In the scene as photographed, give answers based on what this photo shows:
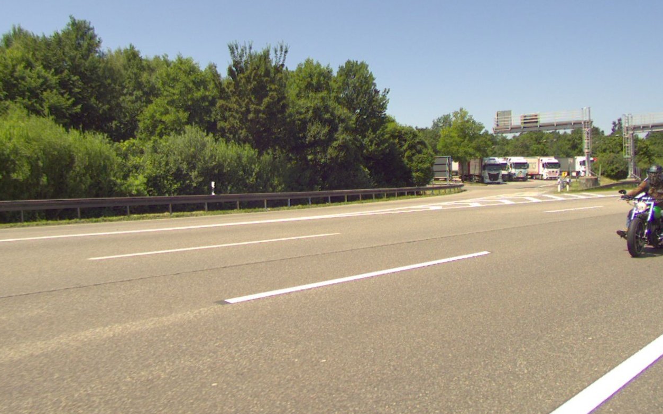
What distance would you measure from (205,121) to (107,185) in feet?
34.3

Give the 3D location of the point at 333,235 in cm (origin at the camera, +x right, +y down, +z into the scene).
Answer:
(2, 63, 1231)

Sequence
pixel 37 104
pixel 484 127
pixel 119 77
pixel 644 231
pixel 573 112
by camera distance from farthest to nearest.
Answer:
1. pixel 484 127
2. pixel 573 112
3. pixel 119 77
4. pixel 37 104
5. pixel 644 231

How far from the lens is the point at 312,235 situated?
1228 cm

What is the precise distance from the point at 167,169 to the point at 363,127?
22331mm

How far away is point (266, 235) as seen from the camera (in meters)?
12.0

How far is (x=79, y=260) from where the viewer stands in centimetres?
817

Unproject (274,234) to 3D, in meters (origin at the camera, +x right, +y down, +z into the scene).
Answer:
(-1.35, 0.62, 12.24)

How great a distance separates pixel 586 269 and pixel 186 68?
98.5ft

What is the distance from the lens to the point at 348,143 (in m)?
39.6

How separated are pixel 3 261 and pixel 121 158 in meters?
19.9

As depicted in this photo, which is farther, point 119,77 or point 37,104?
point 119,77

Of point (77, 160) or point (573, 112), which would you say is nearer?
point (77, 160)

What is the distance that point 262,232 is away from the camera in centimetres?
1285

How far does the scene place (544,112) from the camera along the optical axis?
5655cm

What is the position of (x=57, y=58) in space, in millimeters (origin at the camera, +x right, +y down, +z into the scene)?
(-20764, -10853, 37073)

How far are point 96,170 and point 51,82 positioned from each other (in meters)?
15.2

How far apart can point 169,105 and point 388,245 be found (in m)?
27.9

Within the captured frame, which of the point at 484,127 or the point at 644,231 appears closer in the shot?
the point at 644,231

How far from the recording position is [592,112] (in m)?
53.1

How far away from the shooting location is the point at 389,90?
47.6m

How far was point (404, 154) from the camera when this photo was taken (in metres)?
52.6

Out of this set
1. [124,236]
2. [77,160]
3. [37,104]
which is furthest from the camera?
[37,104]
